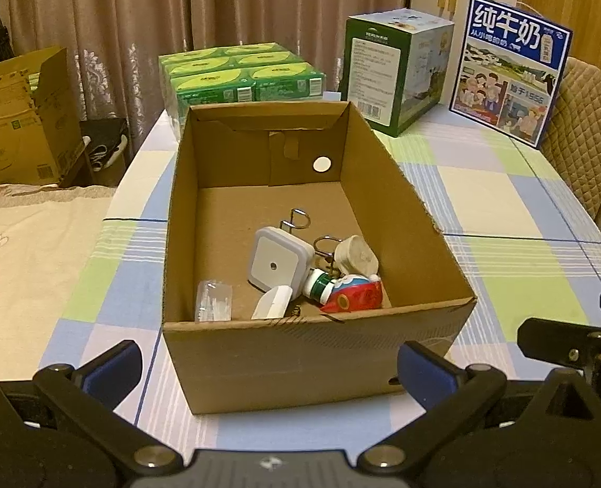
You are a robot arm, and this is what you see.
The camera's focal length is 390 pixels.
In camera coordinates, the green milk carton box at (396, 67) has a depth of 60.7 centimetres.
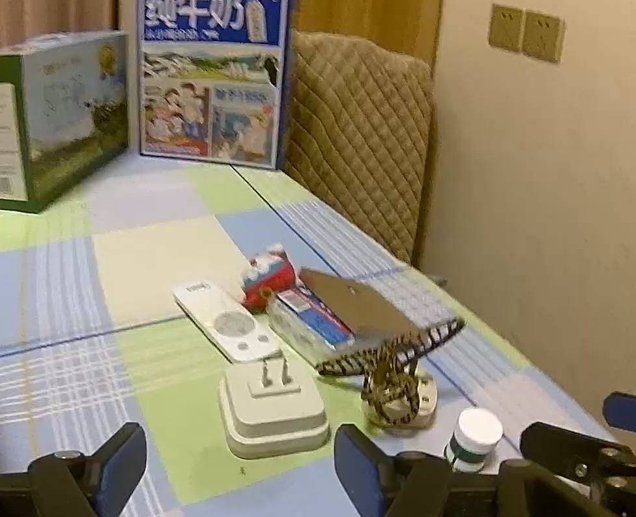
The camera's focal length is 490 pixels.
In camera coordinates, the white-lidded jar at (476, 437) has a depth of 27.2 centimetres.
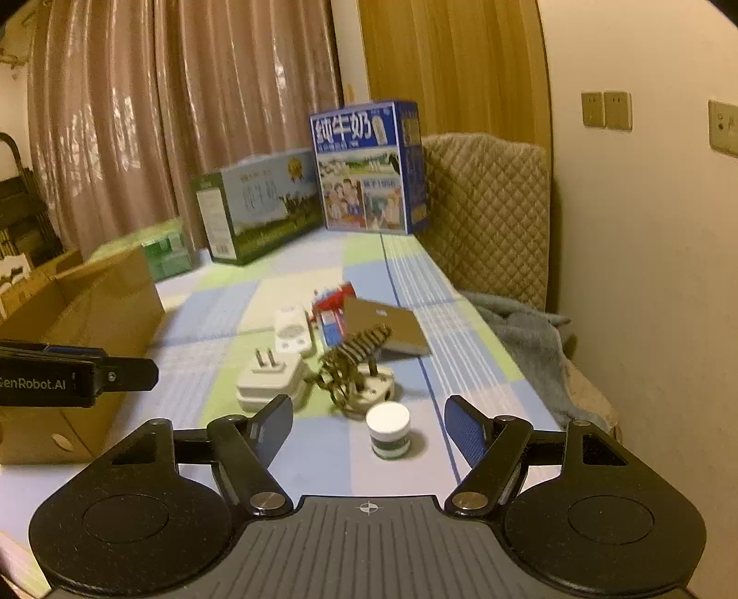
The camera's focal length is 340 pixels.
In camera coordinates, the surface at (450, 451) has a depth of 24.0 centimetres.
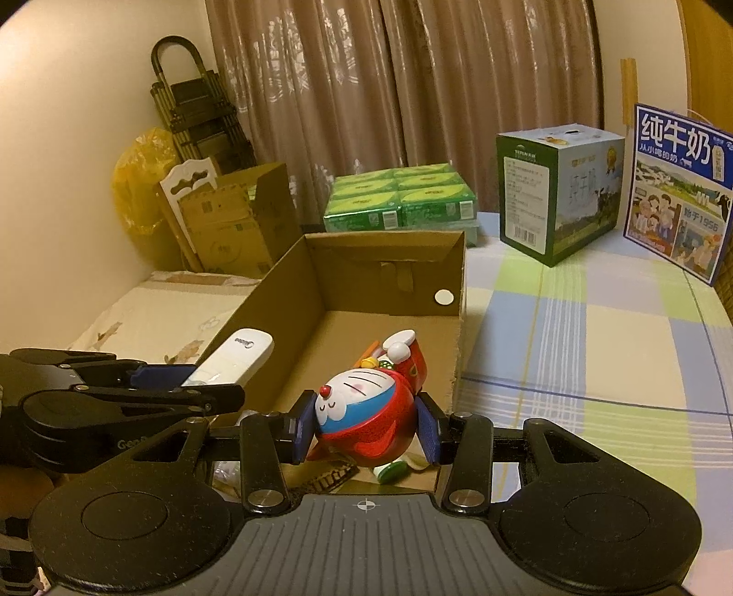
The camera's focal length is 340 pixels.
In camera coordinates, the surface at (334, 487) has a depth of 29.6 centimetres.
